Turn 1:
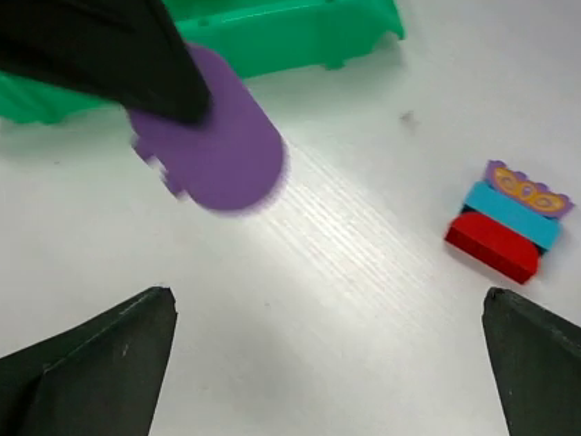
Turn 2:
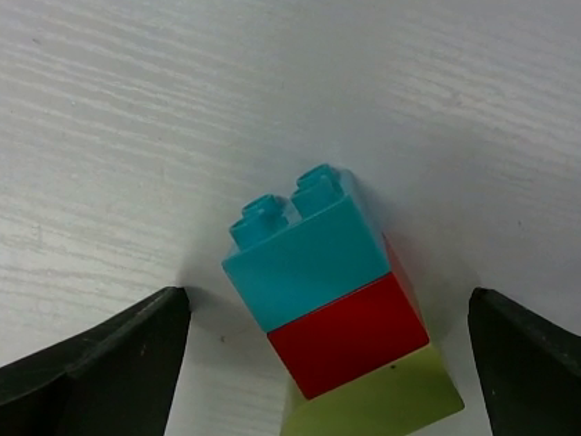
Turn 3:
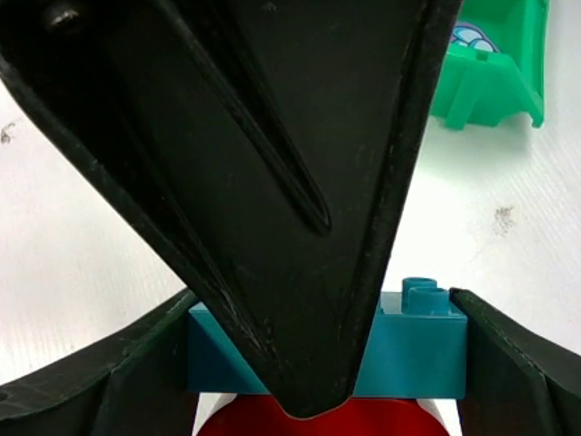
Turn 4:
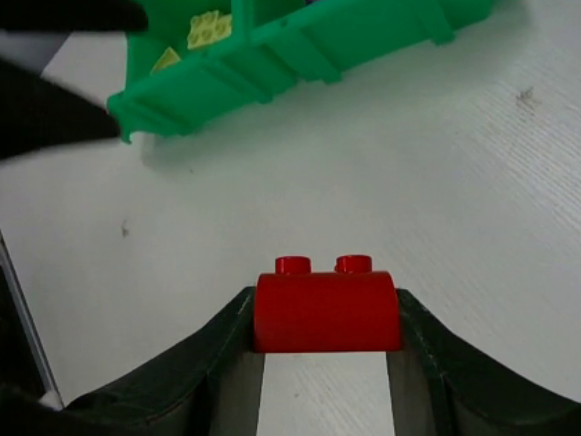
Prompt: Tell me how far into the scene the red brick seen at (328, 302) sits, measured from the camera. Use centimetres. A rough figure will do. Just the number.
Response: 12

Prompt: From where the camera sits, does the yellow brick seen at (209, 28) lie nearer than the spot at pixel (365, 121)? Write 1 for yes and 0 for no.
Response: 0

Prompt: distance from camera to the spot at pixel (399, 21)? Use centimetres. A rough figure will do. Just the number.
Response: 36

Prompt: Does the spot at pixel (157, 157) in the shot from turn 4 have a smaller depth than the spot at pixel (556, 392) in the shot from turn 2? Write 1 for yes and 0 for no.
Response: 0

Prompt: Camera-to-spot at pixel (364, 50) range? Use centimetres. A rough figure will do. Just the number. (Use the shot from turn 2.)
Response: 13

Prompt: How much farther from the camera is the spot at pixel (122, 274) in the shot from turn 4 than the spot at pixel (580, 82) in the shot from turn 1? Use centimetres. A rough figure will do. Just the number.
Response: 8

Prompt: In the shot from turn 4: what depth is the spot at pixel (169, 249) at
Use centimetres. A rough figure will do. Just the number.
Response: 47

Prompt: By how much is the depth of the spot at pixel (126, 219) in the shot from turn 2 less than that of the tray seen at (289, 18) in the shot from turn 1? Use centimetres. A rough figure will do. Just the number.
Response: 23

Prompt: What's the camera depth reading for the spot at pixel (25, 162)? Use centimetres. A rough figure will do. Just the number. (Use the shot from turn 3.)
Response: 39

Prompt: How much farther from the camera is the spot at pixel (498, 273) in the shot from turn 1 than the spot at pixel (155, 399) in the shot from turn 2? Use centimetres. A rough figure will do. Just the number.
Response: 24

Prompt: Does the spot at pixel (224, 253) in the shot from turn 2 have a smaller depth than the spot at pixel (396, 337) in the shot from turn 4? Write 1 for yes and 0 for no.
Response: 0

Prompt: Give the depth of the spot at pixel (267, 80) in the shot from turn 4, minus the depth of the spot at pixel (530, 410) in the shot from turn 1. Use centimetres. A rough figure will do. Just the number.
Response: 31

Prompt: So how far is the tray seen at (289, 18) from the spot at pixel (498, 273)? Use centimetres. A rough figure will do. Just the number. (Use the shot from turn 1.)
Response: 23

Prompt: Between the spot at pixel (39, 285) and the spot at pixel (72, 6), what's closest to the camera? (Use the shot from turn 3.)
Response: spot at pixel (72, 6)

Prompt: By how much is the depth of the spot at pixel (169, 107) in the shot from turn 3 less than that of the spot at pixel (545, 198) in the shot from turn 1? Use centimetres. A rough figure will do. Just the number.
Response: 27

